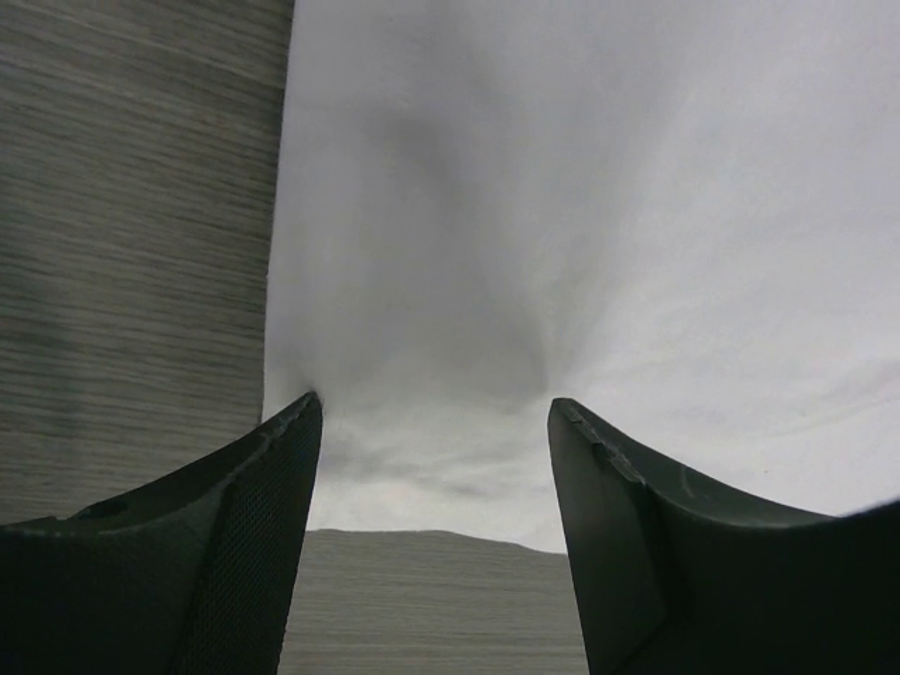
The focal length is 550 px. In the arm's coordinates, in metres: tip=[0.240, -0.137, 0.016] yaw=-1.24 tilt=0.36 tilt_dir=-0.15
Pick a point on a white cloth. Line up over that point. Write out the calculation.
White cloth: at (623, 207)
Going straight down, the gripper lands at: (434, 391)
Offset right in the picture ≈ 0.046 m
Offset up in the picture ≈ 0.052 m
Picture right, in the arm's axes = (cos(yaw), sin(yaw)) = (cos(-1.24), sin(-1.24)) = (0.325, -0.946)
Picture up, in the arm's axes = (-sin(yaw), cos(yaw)) = (0.946, 0.325)
Move = offset right · picture right + offset up · picture up = 0.046 · (0.325, -0.946) + 0.052 · (0.946, 0.325) = (0.064, -0.027) m
New position = tip + move = (0.240, -0.137) + (0.064, -0.027) = (0.304, -0.164) m
Distance to move = √(0.064² + (-0.027)²) = 0.069 m
Lined up before moving (within 0.02 m)? 0.069 ≥ 0.02, so no
